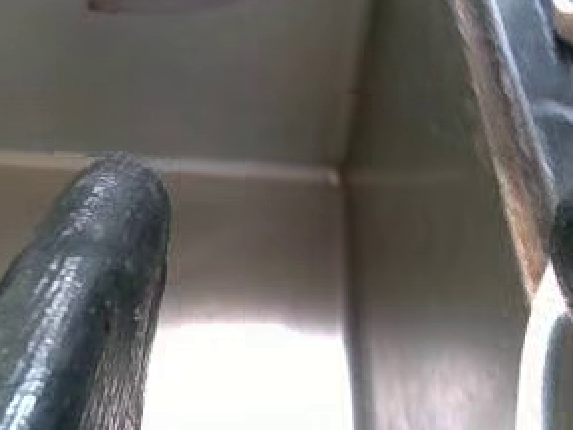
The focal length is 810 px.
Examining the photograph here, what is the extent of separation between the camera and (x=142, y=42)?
41.6 cm

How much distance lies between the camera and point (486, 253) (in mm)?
192

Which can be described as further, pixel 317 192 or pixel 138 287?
pixel 317 192

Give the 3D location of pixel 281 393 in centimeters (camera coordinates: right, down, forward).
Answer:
(-0.3, 8.6, 39.3)

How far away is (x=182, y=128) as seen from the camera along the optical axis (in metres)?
0.46

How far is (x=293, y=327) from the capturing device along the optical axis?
0.42 metres

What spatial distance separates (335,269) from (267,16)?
0.457ft

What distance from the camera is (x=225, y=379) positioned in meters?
0.40

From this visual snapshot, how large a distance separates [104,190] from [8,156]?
1.369ft

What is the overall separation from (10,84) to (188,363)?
18.4 cm

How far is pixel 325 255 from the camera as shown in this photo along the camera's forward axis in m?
0.44

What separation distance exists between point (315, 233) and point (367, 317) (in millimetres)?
87

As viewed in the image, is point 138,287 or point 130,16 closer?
point 138,287

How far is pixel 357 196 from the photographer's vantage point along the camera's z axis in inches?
16.71

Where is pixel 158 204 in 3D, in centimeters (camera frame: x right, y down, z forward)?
(-1.5, -0.1, 9.3)

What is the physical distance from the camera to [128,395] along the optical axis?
7.4 cm

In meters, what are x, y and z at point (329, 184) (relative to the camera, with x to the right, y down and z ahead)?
(0.025, -0.018, 0.470)

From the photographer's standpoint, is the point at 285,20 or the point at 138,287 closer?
the point at 138,287

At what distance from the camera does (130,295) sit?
0.242ft

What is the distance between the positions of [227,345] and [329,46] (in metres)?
0.16

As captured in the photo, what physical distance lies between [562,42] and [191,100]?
26.9cm
